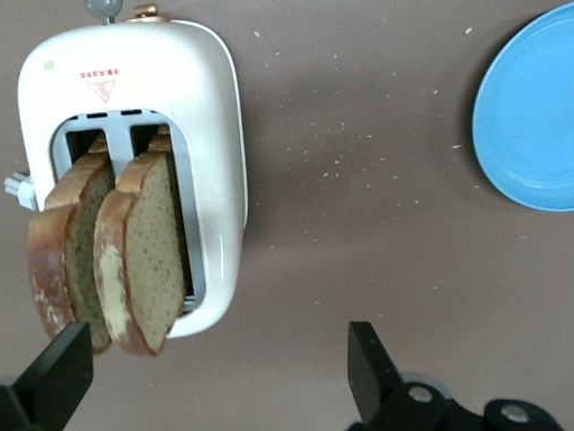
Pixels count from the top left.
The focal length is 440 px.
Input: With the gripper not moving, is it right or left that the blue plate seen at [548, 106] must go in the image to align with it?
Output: left
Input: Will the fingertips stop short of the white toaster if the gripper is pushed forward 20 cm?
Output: no
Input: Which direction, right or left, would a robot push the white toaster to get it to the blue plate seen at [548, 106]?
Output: right
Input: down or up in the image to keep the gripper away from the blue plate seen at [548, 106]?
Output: down
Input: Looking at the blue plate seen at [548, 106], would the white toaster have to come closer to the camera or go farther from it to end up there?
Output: farther
